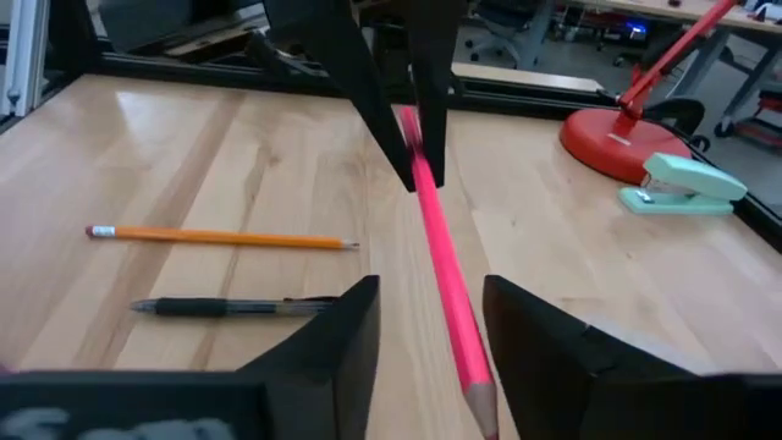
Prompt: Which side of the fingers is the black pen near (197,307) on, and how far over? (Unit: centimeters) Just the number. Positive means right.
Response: -12.8

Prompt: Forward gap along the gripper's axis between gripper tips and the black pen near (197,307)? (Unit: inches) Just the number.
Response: 4.2

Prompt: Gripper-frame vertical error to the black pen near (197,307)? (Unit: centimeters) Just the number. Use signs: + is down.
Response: 7.5

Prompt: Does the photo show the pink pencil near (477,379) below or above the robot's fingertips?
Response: below

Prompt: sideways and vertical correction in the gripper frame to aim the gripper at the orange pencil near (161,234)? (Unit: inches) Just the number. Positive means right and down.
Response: -6.9, 2.0

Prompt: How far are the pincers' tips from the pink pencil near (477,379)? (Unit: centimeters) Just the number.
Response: 3.3

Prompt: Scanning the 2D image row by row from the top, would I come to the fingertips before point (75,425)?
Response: yes

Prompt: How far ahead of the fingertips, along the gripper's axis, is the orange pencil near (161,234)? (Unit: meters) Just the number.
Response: 0.164

